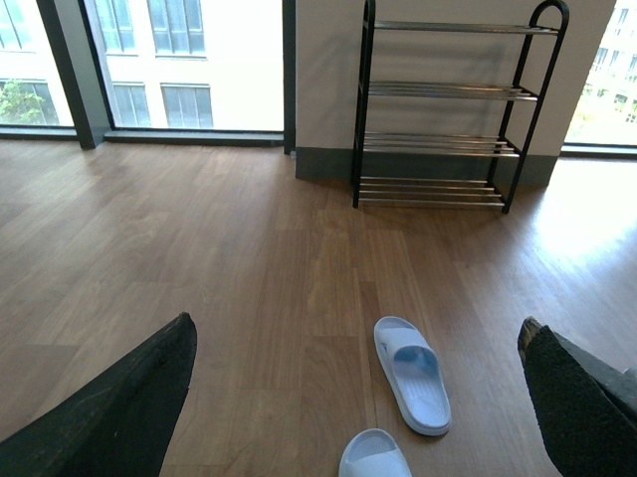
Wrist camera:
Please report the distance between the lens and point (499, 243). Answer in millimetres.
around 1101 millimetres
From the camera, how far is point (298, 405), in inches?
around 26.0 inches
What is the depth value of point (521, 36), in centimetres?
around 121.3 centimetres
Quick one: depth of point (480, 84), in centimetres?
around 129.3 centimetres
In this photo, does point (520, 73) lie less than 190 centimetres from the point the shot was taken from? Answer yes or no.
yes
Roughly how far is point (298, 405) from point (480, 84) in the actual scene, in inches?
around 45.7 inches
